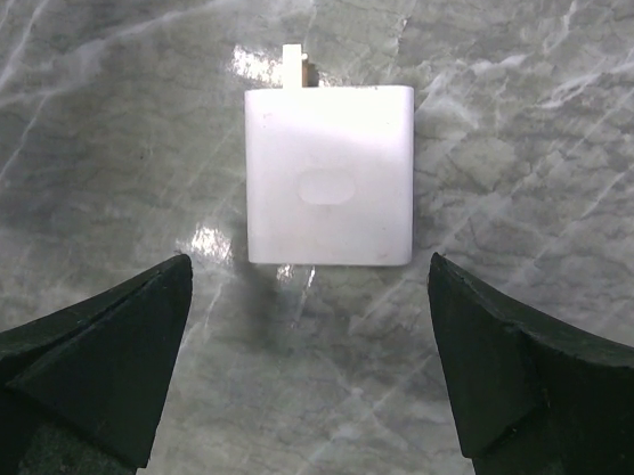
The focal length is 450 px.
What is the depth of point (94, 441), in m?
0.088
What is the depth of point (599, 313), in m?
0.165
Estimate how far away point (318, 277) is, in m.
0.175
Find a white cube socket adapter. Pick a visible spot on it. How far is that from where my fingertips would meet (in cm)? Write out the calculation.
Where the fingertips would meet: pixel (307, 268), depth ≈ 14.9 cm
White cube socket adapter: pixel (328, 149), depth ≈ 13.9 cm
Ahead = object depth - fingertip depth = 13.9 - 14.9 = -1.0 cm
Right of the fingertips ≈ 0.7 cm
Down from the fingertips ≈ -3.8 cm
Straight-line distance = √(ahead² + right² + down²) = √((-1.0)² + 0.7² + (-3.8)²) = 4.0 cm
